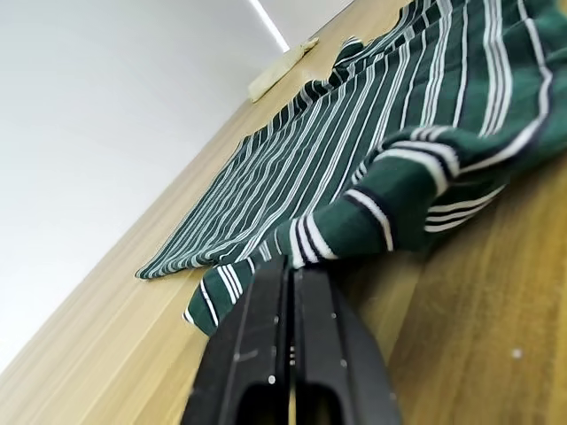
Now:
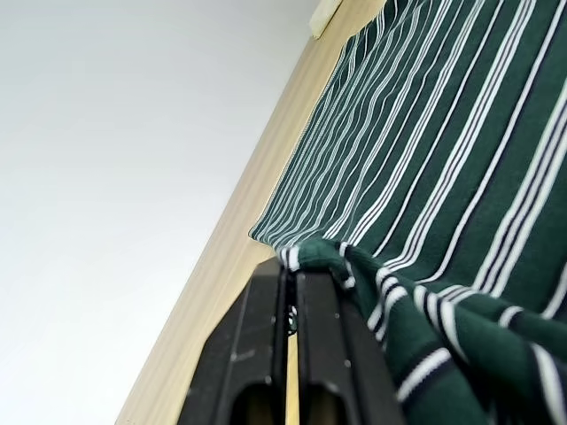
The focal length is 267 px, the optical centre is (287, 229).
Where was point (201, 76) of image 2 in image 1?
[113, 72]
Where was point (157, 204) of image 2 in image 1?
[15, 195]
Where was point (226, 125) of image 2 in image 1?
[132, 129]
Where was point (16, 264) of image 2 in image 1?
out of view
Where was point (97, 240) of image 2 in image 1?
out of view
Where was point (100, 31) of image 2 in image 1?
out of view
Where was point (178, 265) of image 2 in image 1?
[27, 278]
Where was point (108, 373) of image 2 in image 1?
out of view
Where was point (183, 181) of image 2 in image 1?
[61, 175]
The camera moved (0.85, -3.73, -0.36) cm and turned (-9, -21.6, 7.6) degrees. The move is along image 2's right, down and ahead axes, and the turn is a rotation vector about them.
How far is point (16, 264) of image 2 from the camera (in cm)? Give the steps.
Match in image 1: out of view, so can't triangulate
Estimated depth ≈ 51.5 cm
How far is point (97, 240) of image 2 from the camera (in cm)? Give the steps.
Match in image 1: out of view, so can't triangulate
Estimated depth ≈ 56.9 cm
